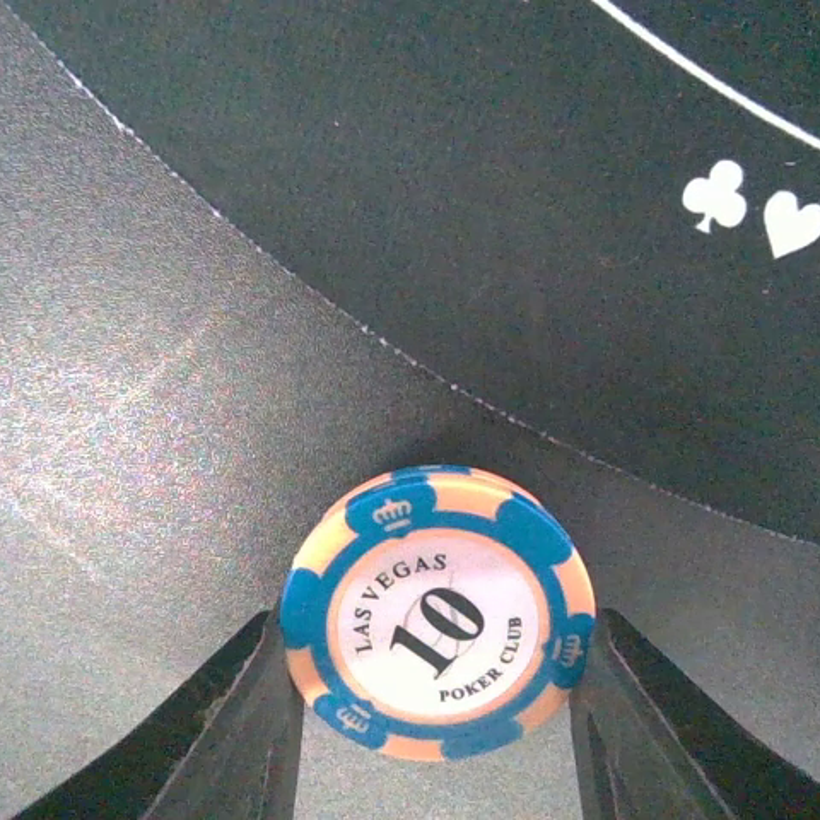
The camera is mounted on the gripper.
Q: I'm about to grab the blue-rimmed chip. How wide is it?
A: 4.0 centimeters.
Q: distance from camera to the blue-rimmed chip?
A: 8.5 centimeters.
